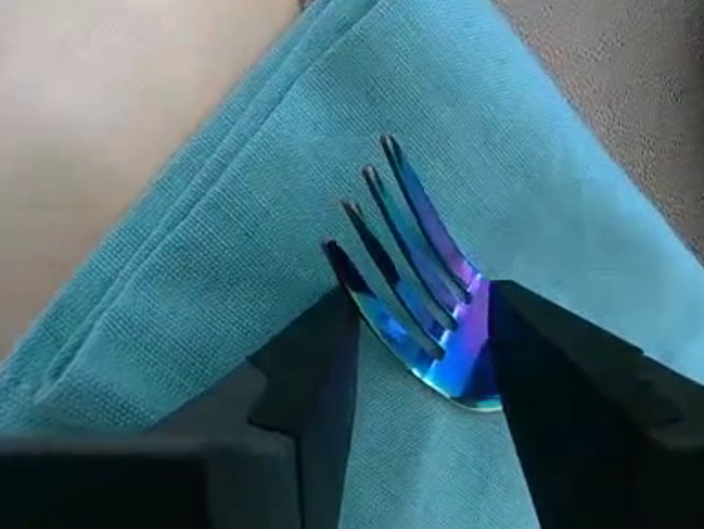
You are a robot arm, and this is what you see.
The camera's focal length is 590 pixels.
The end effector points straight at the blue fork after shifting 2 millimetres to the right and 7 millimetres down.
